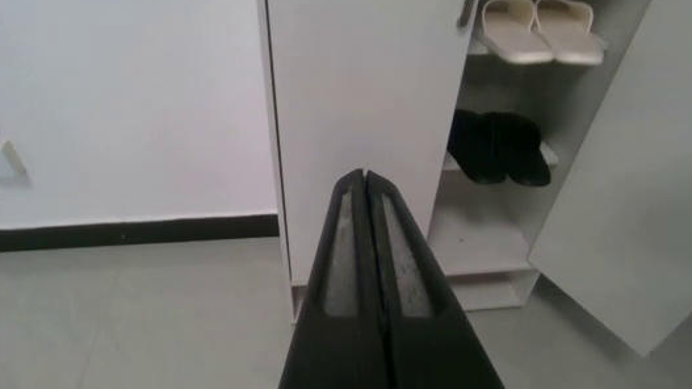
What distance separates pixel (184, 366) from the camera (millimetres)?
about 780 millimetres

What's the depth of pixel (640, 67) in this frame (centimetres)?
about 55.3 centimetres

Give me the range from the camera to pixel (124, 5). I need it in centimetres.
about 66.6 centimetres

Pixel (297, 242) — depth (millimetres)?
about 671 millimetres

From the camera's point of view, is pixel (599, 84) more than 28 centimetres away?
yep

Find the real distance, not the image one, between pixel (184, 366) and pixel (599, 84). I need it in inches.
about 32.6 inches

